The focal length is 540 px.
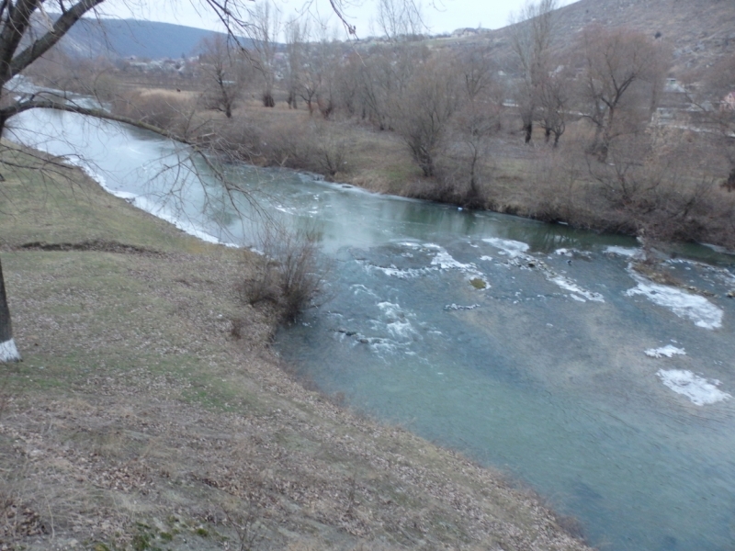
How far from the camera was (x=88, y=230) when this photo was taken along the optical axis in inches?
745

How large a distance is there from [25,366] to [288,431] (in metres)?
4.33

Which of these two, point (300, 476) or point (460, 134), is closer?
point (300, 476)

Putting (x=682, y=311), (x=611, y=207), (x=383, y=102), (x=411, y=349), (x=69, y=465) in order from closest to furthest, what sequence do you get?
(x=69, y=465) → (x=411, y=349) → (x=682, y=311) → (x=611, y=207) → (x=383, y=102)

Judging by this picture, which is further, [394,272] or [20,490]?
[394,272]

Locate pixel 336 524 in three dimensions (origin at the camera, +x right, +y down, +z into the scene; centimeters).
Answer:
(-39, 313, 677)

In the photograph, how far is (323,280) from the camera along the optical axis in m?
18.8

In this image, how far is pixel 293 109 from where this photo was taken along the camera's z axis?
156 ft

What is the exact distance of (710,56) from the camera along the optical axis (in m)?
58.3

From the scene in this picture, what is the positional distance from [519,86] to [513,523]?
4088cm

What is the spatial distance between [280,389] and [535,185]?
24825 mm

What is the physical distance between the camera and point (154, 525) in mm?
4980

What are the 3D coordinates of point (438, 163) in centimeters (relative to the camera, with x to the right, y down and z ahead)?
(460, -728, 3488)

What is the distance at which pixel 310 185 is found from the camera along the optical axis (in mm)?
34719

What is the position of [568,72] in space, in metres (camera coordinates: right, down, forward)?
(14.04, -14.23, 37.72)

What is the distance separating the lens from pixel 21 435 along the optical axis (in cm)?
600

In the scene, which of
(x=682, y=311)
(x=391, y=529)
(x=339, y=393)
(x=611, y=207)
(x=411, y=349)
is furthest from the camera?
(x=611, y=207)

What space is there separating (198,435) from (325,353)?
700 cm

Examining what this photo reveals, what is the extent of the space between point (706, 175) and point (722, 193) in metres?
1.44

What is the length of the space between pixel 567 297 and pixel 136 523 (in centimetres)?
1780

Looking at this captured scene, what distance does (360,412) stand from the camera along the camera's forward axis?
12.0 m

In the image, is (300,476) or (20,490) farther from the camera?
(300,476)

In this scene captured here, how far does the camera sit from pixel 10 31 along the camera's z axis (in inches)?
256
